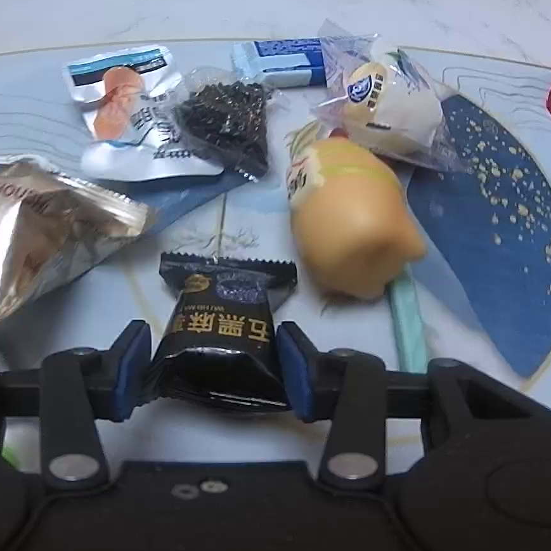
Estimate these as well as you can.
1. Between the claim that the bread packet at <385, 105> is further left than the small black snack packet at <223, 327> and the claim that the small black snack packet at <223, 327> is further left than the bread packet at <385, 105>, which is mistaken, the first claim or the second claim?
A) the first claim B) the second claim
A
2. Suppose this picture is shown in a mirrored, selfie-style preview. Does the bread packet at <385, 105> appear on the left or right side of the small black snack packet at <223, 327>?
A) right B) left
B
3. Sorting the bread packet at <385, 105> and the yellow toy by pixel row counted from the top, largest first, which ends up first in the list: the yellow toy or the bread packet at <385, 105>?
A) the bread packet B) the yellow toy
B
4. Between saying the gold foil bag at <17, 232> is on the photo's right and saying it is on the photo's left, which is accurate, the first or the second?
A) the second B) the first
A
